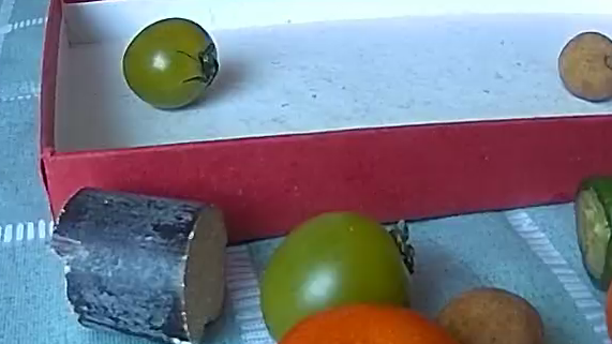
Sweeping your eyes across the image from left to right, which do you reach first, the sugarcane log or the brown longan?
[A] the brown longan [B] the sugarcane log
[B]
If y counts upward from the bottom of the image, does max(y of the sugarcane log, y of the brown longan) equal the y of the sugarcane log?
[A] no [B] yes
[A]
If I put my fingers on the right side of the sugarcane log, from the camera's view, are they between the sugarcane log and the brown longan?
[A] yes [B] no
[A]
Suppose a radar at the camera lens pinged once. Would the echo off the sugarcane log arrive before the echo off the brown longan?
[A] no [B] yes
[B]
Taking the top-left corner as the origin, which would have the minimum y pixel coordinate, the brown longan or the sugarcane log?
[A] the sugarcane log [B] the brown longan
[B]
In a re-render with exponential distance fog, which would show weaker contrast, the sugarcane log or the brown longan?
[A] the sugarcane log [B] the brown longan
[B]
